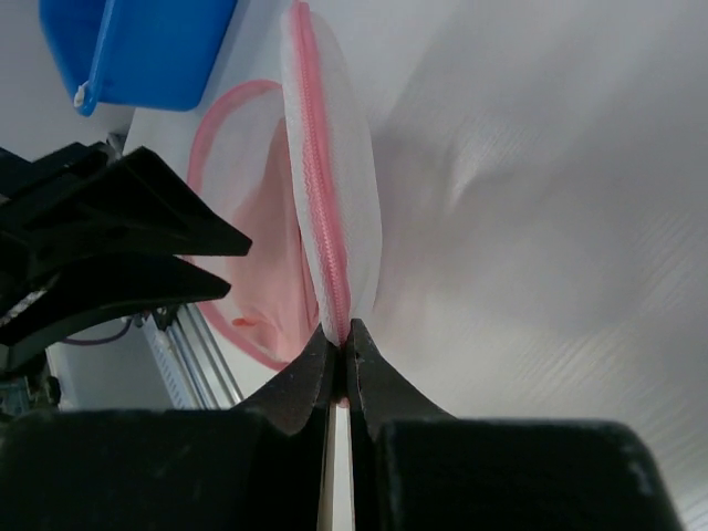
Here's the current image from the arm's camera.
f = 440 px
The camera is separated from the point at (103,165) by 228 mm.
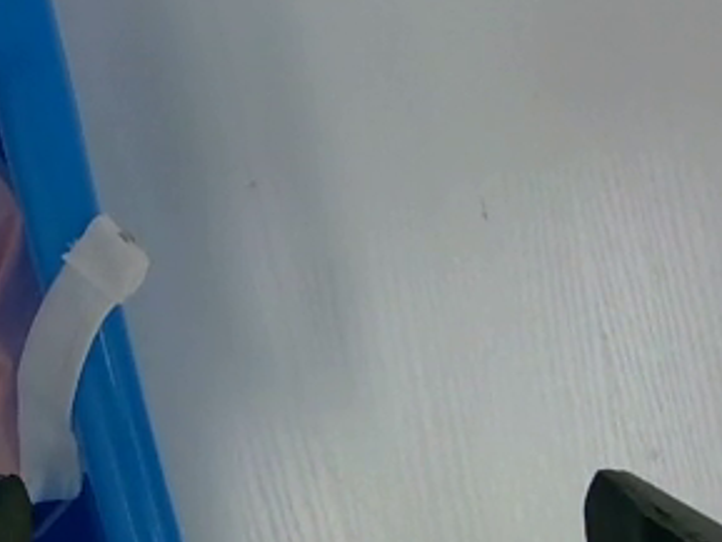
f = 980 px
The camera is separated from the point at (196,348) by 352 mm.
